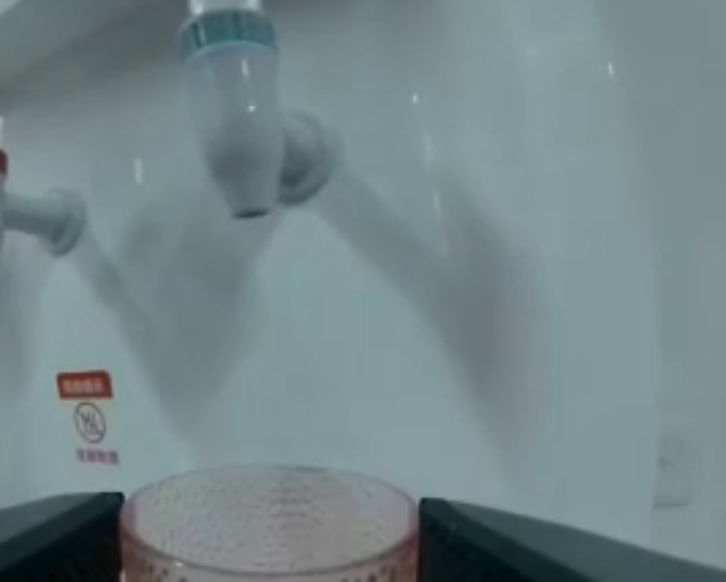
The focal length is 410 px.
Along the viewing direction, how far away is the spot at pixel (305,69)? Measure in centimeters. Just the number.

13.4

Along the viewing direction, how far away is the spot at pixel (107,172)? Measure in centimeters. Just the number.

14.8

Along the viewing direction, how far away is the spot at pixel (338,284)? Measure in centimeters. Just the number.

13.7

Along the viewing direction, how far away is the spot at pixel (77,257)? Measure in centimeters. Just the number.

15.0

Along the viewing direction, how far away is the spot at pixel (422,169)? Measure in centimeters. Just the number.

13.2

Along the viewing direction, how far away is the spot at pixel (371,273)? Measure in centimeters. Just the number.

13.5

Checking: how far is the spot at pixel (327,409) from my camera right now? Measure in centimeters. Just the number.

13.8

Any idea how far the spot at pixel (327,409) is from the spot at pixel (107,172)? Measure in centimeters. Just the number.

13.2

